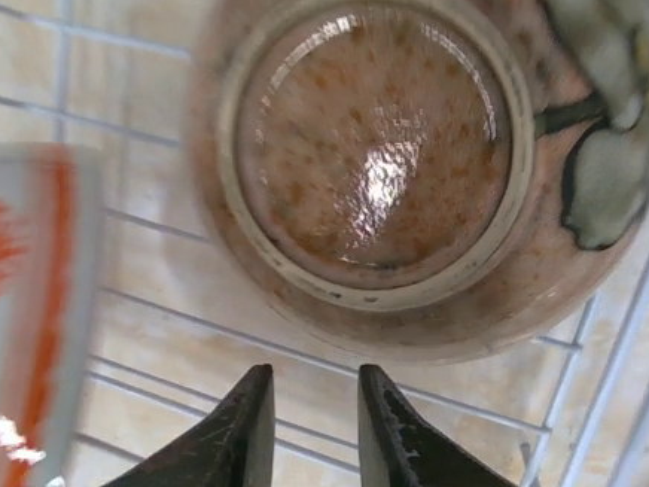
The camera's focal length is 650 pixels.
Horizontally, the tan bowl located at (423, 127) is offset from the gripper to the right.
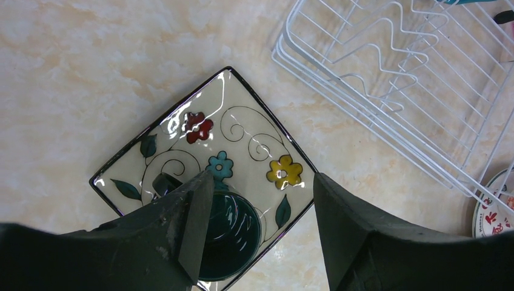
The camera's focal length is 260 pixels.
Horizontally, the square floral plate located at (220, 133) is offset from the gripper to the left.
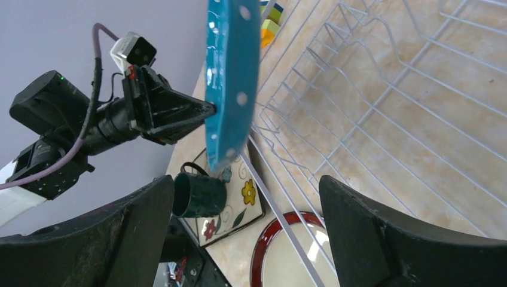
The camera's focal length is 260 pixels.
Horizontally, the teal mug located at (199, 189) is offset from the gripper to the left.
